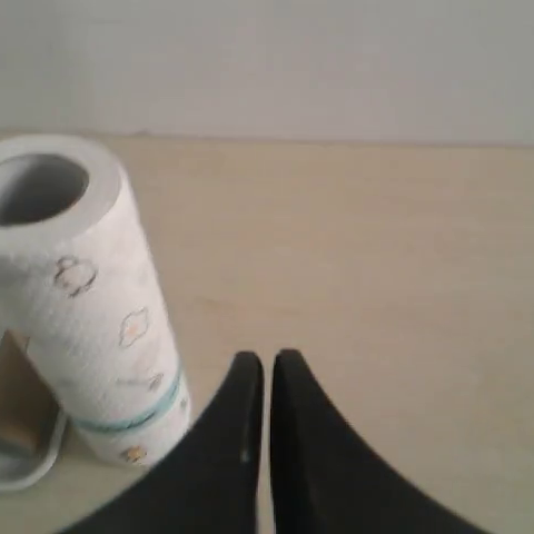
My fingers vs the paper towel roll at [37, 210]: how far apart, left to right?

Left 116 millimetres.

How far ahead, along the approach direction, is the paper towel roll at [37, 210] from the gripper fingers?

Approximately 166 millimetres.

